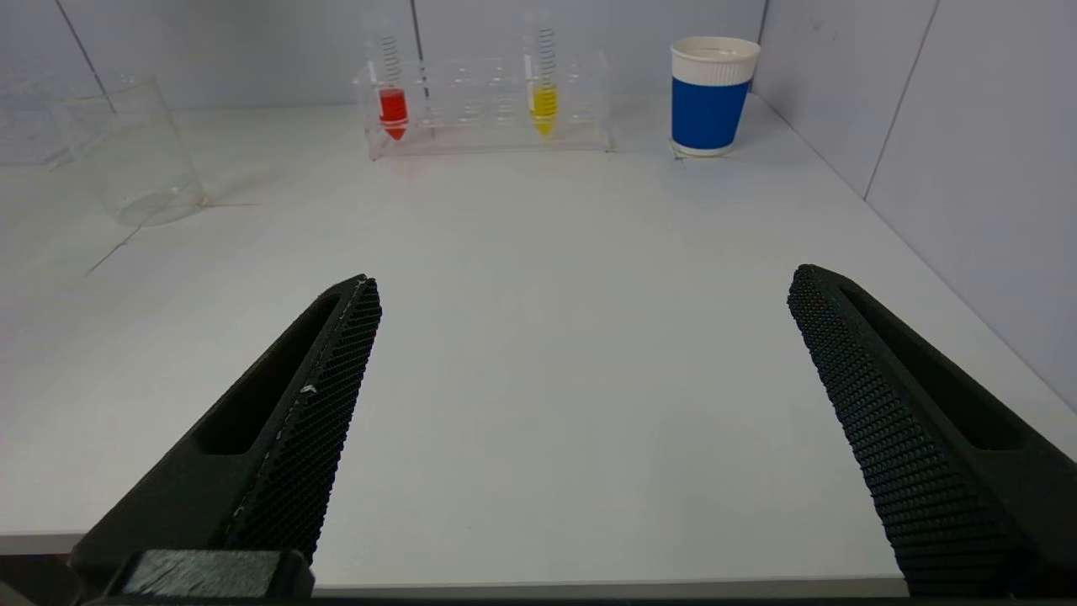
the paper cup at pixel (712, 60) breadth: 6.3 centimetres
